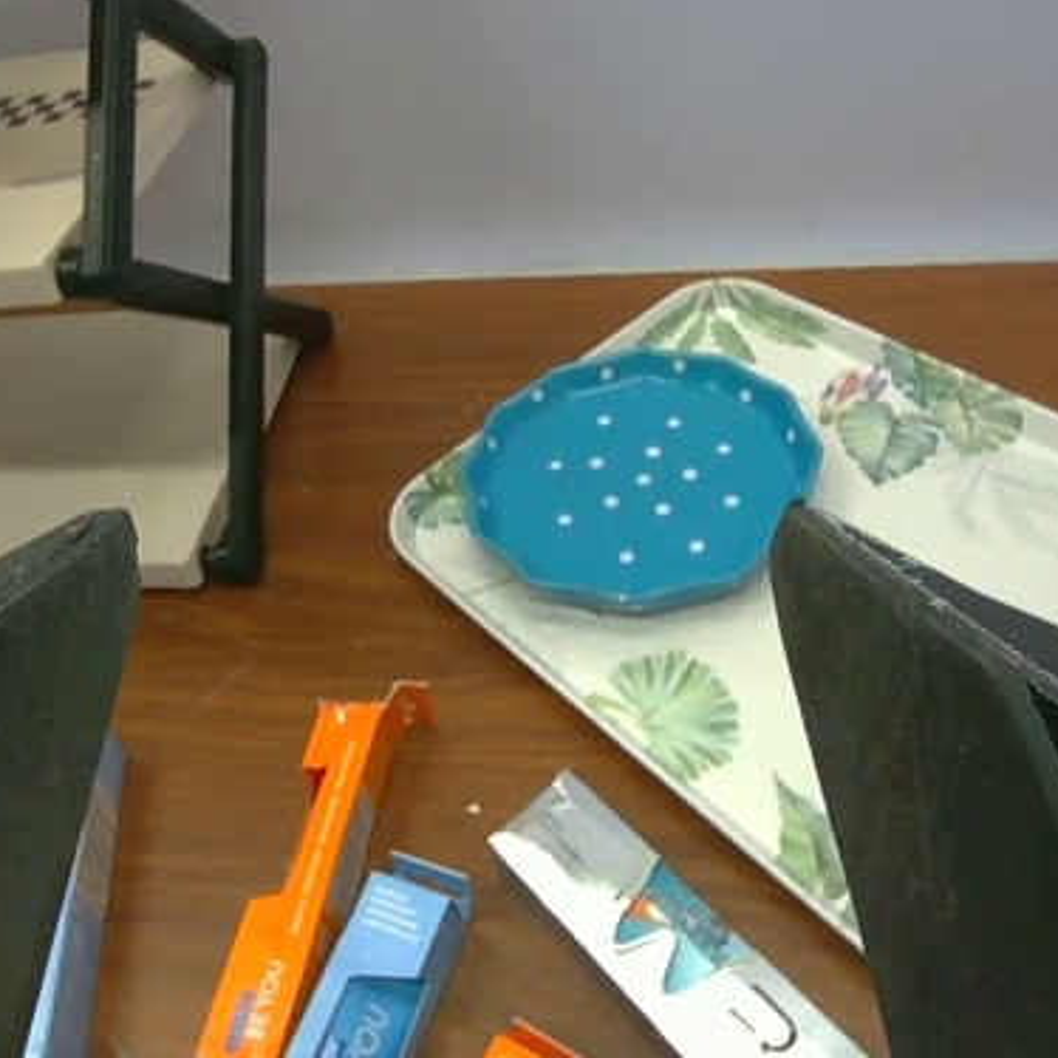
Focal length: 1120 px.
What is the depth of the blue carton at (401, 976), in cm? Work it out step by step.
True size ≈ 4.5 cm
Endpoints: (336, 947), (439, 994)
Size in the image = √((439 - 336)² + (994 - 947)²) = 113 px
Distance from the camera = focal length × true size / size in the image = 1120 × 4.5 / 113 = 44.6 cm
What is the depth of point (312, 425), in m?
0.736
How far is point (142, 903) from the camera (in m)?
0.505
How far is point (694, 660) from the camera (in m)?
0.540
